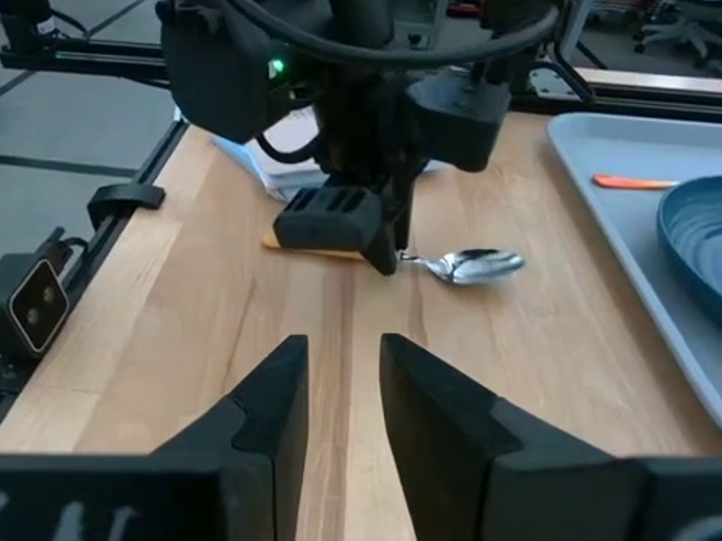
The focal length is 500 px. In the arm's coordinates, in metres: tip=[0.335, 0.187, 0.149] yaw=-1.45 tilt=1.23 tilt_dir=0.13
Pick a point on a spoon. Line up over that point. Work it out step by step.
Spoon: at (473, 266)
Going straight down, the gripper lands: below the image
Gap right in the image ≈ 0.112 m
Gap up in the image ≈ 0.197 m
Image right, in the arm's axes = (cos(yaw), sin(yaw)) = (cos(-1.45), sin(-1.45)) = (0.121, -0.993)
Image up, in the arm's axes = (-sin(yaw), cos(yaw)) = (0.993, 0.121)
Move = gap right × image right + gap up × image up = 0.112 × (0.121, -0.993) + 0.197 × (0.993, 0.121) = (0.209, -0.087) m
Target = tip + move = (0.335, 0.187) + (0.209, -0.087) = (0.544, 0.100) m
Distance to move = √(0.209² + (-0.087)²) = 0.226 m
Lined up before the move (within 0.02 m)? 0.226 ≥ 0.02, so no
